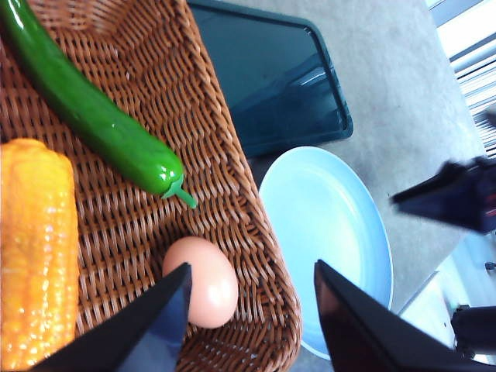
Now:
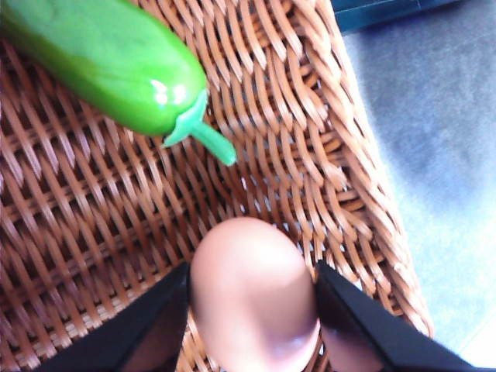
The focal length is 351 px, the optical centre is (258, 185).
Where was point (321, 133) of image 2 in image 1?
[237, 196]
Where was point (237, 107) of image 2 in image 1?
[196, 185]
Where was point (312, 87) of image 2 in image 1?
[232, 175]
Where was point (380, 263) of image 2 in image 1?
[268, 262]
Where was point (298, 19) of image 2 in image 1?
[225, 147]
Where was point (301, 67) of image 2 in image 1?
[227, 166]
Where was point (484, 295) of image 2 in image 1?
hidden
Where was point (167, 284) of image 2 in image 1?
on the gripper
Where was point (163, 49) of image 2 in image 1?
[166, 155]
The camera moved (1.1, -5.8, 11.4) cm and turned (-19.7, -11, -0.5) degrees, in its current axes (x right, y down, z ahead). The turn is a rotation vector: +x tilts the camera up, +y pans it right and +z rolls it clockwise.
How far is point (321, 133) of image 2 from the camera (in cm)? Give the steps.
Match in image 1: (237, 196)
Lens distortion: small
With the camera's turn undone = (237, 196) rotated by (19.7, 11, 0.5) degrees = (306, 71)
Parallax in y = 71 − 133 = -62 px
Pixels from centre = 71 − 185 = -114 px
Depth = (focal length × move down − pixels from centre × move ahead) / parallax = (351 × (-5.8) − (-114) × 11.4) / (-62) = (-2035.8 − (-1299.6)) / (-62) = -736.2 / (-62) = 11.9 cm
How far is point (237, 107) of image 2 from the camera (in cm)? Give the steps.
Match in image 1: (196, 185)
Lens distortion: small
With the camera's turn undone = (196, 185) rotated by (19.7, 11, 0.5) degrees = (264, 60)
Parallax in y = 60 − 107 = -47 px
Pixels from centre = 60 − 185 = -125 px
Depth = (focal length × move down − pixels from centre × move ahead) / parallax = (351 × (-5.8) − (-125) × 11.4) / (-47) = (-2035.8 − (-1425)) / (-47) = -610.8 / (-47) = 13.0 cm
